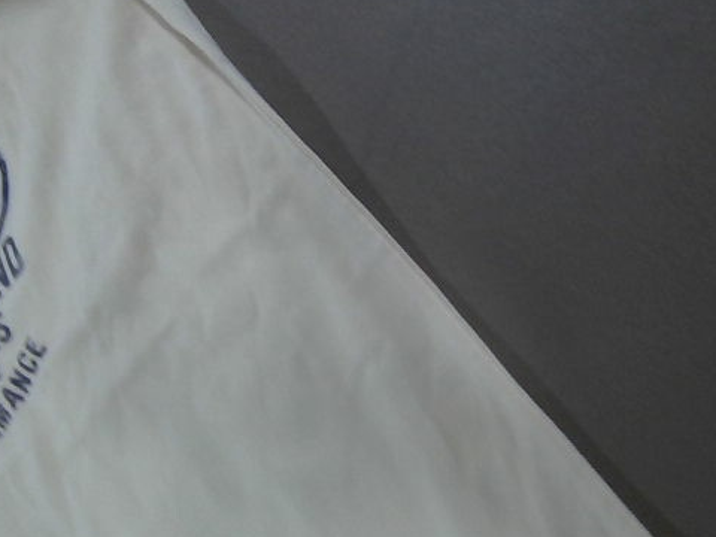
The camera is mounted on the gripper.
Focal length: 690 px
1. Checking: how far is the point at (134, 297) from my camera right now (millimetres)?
242
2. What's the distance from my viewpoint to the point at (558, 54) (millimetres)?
188
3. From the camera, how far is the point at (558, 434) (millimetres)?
182
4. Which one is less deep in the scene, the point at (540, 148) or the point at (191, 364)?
point at (540, 148)
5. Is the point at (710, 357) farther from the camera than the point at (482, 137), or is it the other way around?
point at (482, 137)
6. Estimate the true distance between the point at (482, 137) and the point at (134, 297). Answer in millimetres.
130
